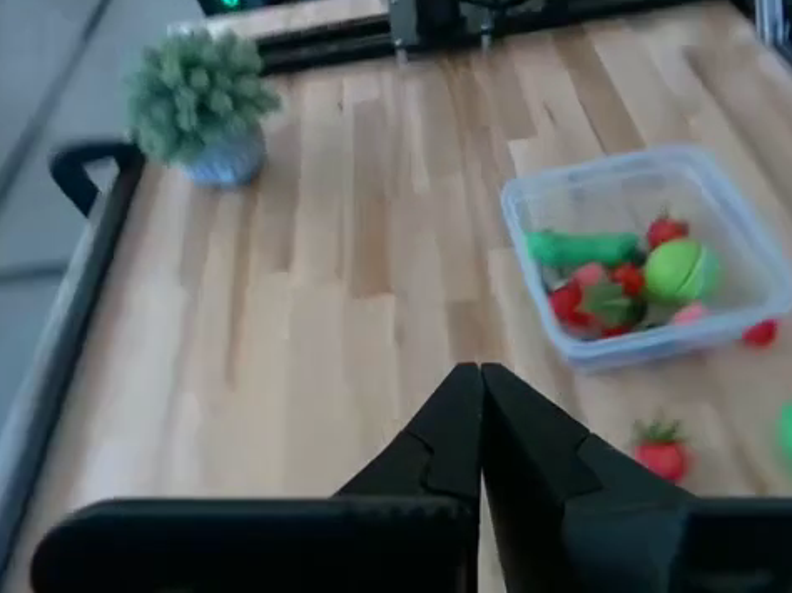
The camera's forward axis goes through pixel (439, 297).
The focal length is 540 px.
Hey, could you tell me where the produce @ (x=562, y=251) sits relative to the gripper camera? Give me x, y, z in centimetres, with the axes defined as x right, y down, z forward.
(9.9, -3.8, 43.4)
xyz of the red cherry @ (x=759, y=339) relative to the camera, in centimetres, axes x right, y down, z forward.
(23.3, 3.0, 39.1)
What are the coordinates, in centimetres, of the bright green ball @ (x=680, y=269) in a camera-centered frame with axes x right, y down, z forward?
(17.8, -2.1, 39.8)
